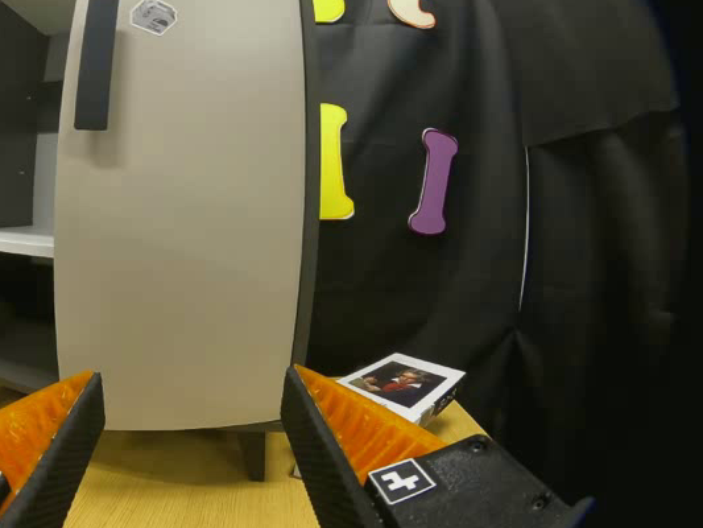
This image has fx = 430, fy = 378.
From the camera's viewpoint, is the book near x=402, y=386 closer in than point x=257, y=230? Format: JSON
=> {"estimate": false}
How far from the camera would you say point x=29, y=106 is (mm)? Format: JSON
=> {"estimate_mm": 571}
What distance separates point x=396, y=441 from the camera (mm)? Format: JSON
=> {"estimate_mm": 109}
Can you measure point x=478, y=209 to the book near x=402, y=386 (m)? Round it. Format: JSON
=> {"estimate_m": 0.65}
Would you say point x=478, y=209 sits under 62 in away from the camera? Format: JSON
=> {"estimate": true}
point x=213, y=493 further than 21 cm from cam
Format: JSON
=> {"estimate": true}
